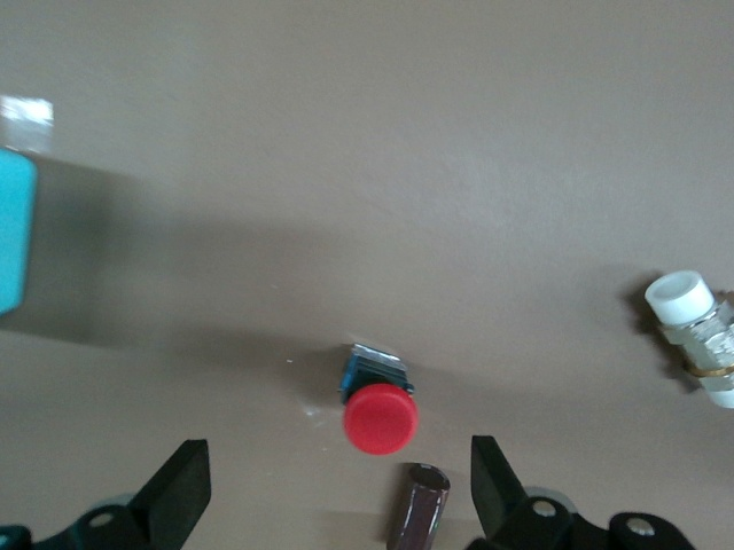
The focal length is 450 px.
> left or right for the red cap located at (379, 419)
right
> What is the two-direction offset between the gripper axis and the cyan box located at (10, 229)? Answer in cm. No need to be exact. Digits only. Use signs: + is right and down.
[-19, -8]
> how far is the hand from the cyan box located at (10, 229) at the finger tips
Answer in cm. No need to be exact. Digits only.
22
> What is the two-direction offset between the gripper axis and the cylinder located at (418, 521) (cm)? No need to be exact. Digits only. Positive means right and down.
[4, 11]
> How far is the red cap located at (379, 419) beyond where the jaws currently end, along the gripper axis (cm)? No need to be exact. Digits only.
6
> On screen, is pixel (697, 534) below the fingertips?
yes
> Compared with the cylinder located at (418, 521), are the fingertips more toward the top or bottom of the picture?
top
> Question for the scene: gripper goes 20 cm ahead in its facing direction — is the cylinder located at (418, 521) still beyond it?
no
